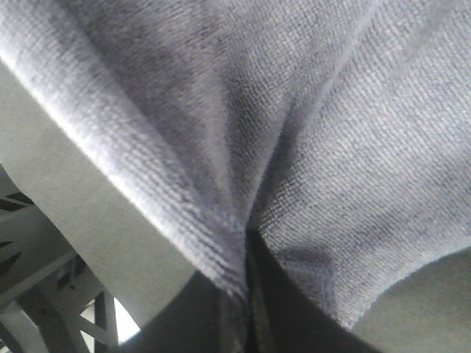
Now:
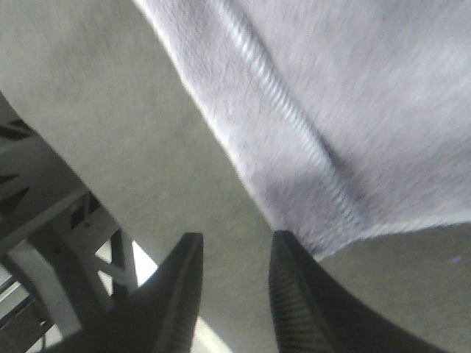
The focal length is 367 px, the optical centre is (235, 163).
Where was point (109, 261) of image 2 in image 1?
[92, 321]
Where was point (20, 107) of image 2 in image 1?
[16, 178]
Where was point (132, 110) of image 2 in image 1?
[97, 176]
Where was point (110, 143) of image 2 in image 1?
[82, 202]
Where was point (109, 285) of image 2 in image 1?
[90, 345]
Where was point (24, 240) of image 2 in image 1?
[13, 302]
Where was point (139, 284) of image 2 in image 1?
[119, 345]
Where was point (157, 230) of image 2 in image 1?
[120, 273]
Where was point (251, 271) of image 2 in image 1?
hidden
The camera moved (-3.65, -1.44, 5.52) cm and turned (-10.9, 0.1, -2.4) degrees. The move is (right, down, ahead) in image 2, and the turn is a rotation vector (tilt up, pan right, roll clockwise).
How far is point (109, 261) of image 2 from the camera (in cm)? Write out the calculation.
Same point in image 1: (92, 321)
Lens distortion: small
With the camera's turn undone = (92, 321) rotated by (10.9, -0.1, 2.4) degrees = (95, 238)
Shift in y = 238 - 261 = -23 px
Pixels from centre = 238 - 163 = 75 px
Depth = (focal length * move down - pixels from centre * move ahead) / shift = (367 * (-1.44) - 75 * 5.52) / (-23) = (-528.48 - 414) / (-23) = -942.48 / (-23) = 41.0 cm
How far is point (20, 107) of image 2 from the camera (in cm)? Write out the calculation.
Same point in image 1: (16, 178)
Lens distortion: small
With the camera's turn undone = (16, 178) rotated by (10.9, -0.1, 2.4) degrees = (13, 98)
Shift in y = 98 - 107 = -9 px, too small to triangulate
Depth ~ 19.8 cm
